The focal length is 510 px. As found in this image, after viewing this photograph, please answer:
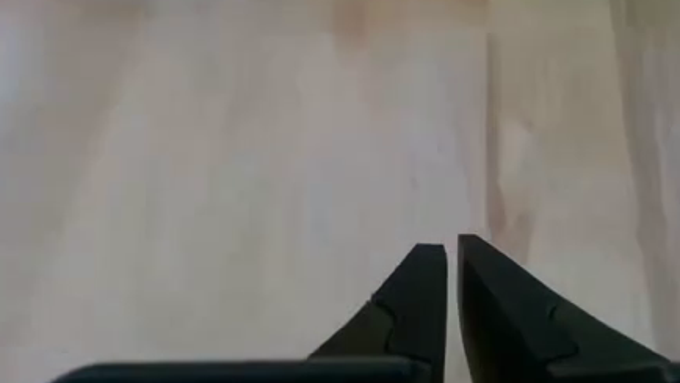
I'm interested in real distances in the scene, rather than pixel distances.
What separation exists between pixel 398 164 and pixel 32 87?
146 mm

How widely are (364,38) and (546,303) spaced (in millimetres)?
141

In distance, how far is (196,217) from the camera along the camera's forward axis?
0.566 ft

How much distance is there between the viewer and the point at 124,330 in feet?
0.53

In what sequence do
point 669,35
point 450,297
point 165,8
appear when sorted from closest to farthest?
point 450,297 < point 669,35 < point 165,8

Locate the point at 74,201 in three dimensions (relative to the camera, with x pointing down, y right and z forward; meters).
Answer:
(0.003, -0.089, 0.183)

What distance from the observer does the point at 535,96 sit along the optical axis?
16.7 centimetres

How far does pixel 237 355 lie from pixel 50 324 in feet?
0.20

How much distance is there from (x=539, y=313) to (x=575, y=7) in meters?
0.15

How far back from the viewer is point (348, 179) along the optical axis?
0.17m

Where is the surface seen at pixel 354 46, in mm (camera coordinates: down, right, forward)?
(-54, 6, 189)

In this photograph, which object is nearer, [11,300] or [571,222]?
[571,222]

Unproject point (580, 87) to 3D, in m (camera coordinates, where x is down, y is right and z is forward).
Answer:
(-0.036, 0.083, 0.165)

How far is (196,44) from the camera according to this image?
0.20 metres

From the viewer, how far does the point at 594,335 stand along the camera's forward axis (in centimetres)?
6.2

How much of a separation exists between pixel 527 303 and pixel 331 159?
0.11 m

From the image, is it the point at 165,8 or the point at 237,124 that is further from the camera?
the point at 165,8

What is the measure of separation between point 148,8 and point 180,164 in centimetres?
7.7

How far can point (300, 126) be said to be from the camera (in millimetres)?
179

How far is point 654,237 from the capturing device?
0.468 feet

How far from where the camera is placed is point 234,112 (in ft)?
0.61

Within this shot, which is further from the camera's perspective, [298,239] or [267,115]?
[267,115]

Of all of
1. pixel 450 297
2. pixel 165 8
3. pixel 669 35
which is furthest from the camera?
pixel 165 8
